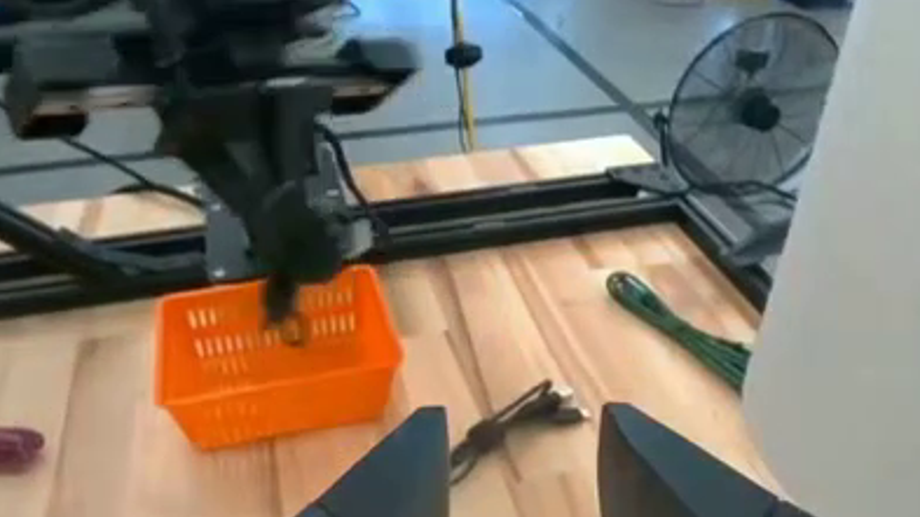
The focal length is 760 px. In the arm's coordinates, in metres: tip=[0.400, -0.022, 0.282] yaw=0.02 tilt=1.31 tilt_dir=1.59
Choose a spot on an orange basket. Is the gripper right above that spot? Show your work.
Orange basket: pixel (335, 380)
Where the gripper would land: below the picture
Error right in the picture ≈ -0.086 m
Error up in the picture ≈ 0.277 m
Picture right, in the arm's axes = (cos(yaw), sin(yaw)) = (cos(0.02), sin(0.02)) = (1.000, 0.020)
Picture up, in the arm's axes = (-sin(yaw), cos(yaw)) = (-0.020, 1.000)
Move = error right × picture right + error up × picture up = -0.086 × (1.000, 0.020) + 0.277 × (-0.020, 1.000) = (-0.092, 0.275) m
New position = tip + move = (0.400, -0.022) + (-0.092, 0.275) = (0.308, 0.253) m
Length of the move = √((-0.092)² + 0.275²) = 0.290 m
Lined up (within 0.02 m)? 0.290 ≥ 0.02, so no
